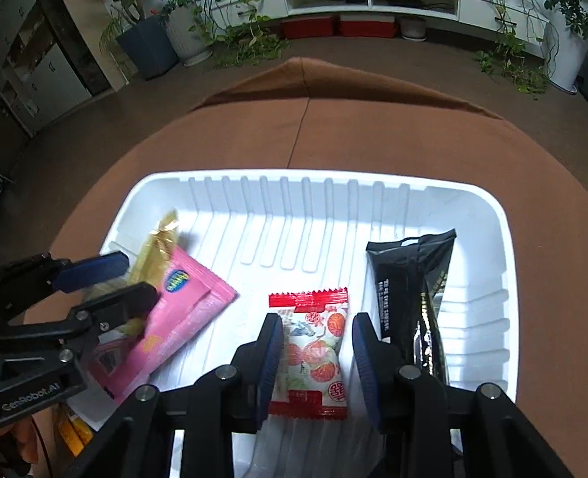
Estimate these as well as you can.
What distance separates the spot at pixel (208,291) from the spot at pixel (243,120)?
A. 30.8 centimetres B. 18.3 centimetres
B
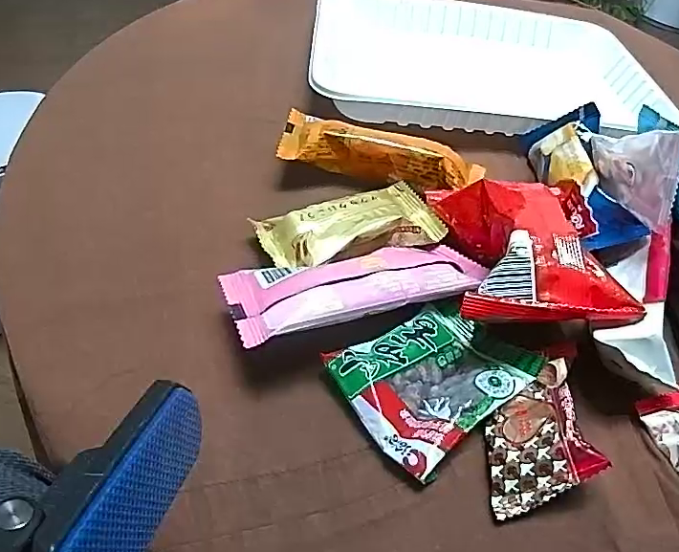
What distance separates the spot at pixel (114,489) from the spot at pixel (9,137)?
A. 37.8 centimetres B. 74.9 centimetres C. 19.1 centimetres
B
